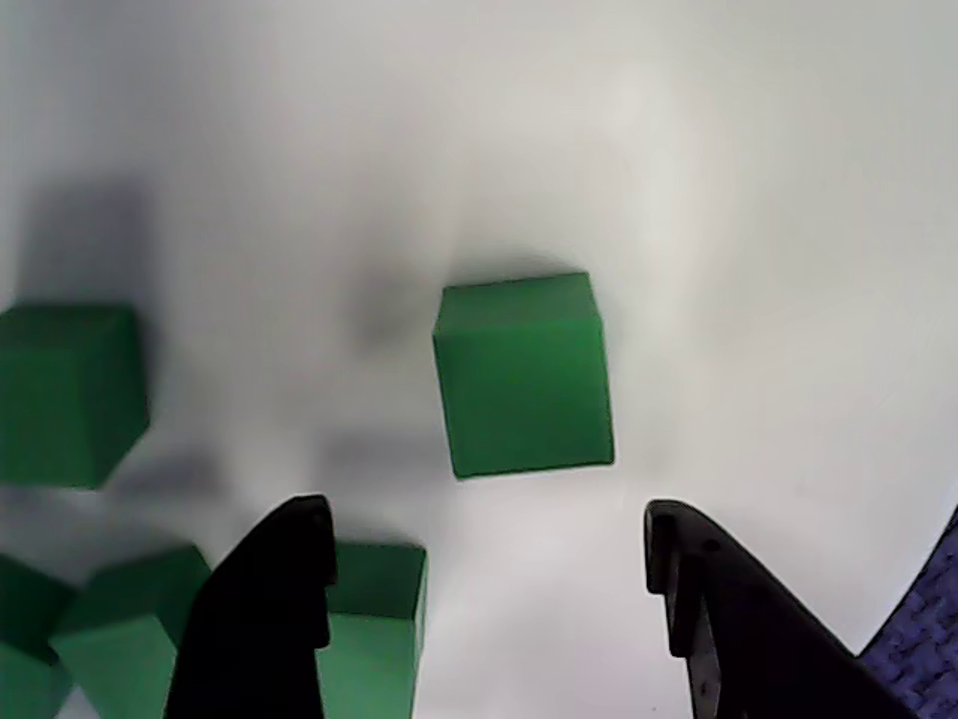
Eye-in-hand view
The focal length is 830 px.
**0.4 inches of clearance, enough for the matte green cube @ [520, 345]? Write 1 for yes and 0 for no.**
0

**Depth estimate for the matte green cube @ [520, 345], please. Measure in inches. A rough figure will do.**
4

